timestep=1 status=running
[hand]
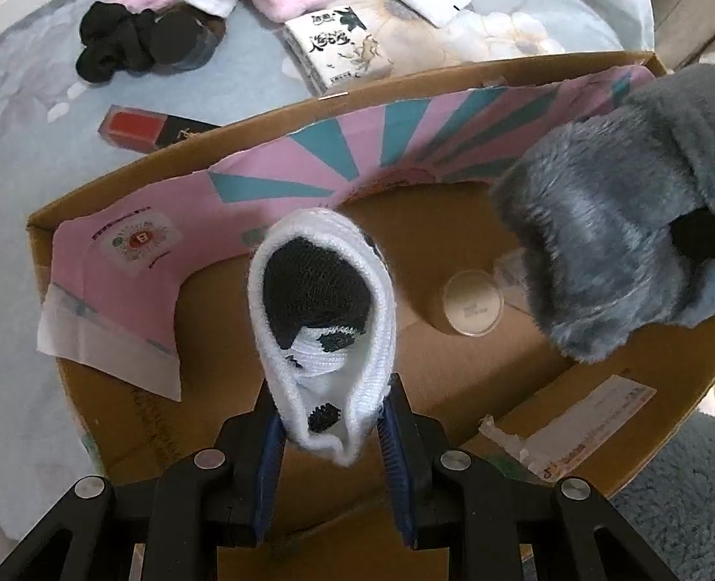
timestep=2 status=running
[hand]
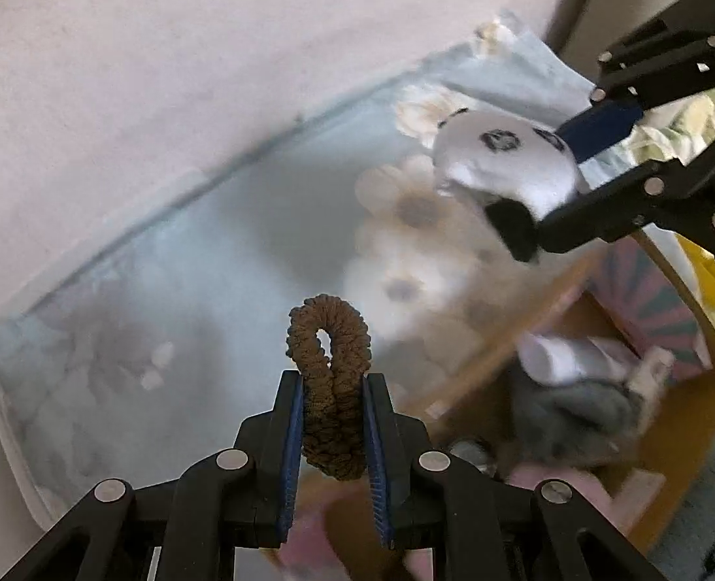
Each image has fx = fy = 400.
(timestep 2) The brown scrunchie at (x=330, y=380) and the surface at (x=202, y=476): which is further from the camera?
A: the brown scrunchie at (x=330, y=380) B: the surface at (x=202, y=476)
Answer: A
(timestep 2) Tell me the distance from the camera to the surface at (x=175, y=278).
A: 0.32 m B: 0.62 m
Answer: A
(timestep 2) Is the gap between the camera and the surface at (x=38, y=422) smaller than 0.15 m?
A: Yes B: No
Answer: B
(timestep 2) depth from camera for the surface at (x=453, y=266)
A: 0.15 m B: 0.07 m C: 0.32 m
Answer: C
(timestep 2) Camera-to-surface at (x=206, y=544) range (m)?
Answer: 0.05 m
